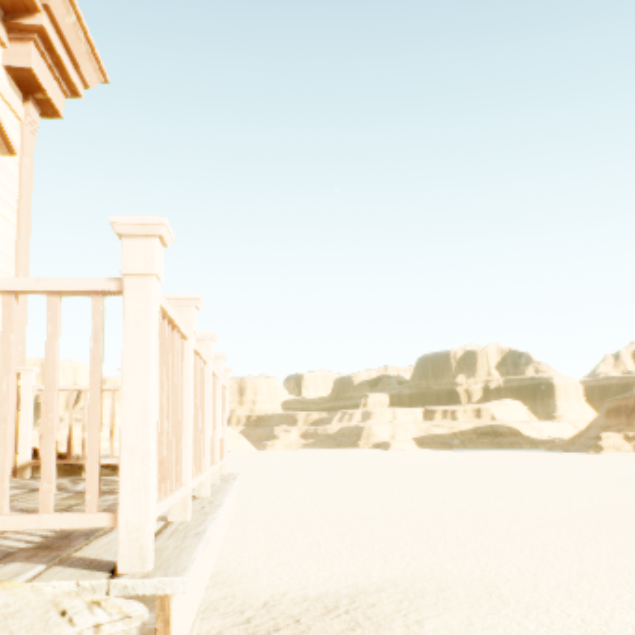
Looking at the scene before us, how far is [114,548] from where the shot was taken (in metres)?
2.04

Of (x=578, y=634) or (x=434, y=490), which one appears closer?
(x=578, y=634)

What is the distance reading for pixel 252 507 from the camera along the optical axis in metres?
30.3

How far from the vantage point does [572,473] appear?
50346 millimetres

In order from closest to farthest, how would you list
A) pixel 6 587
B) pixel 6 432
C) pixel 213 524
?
1. pixel 6 587
2. pixel 6 432
3. pixel 213 524

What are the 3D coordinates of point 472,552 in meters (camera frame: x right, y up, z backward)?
(4.90, -7.51, -18.33)

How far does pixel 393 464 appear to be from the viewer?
2683 inches

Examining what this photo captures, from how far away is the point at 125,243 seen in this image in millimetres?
1838

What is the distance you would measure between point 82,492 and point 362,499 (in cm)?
3054

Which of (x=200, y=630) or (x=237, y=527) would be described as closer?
(x=200, y=630)

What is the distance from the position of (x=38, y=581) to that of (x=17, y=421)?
4.59 meters

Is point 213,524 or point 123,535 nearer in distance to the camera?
point 123,535

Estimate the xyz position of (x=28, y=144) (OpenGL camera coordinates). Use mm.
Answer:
(-2905, 1707, -6161)

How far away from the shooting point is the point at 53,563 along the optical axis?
1847 mm

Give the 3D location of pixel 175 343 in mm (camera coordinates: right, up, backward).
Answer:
(-590, -120, -2478)

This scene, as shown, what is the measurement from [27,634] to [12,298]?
37.6 inches

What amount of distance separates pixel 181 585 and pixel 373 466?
65.7 meters

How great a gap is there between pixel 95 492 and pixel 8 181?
4.91 metres

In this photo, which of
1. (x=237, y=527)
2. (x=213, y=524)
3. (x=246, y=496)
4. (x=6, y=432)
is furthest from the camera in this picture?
(x=246, y=496)

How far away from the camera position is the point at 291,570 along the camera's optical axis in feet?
53.0

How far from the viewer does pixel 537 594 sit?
13407 millimetres

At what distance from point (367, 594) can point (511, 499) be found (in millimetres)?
21080

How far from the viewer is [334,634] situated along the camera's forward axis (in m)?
10.9
